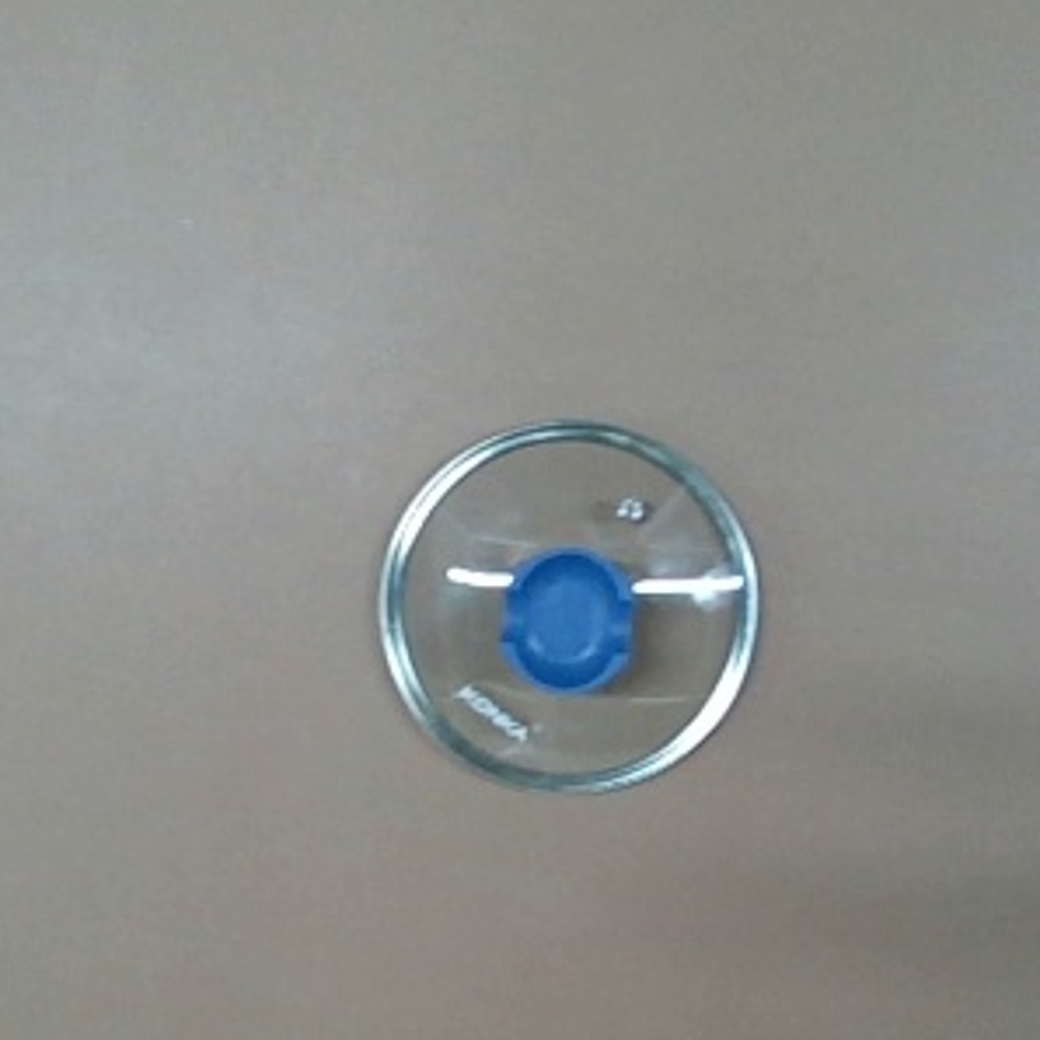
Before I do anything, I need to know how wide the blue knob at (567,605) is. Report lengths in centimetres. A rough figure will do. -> roughly 5 cm
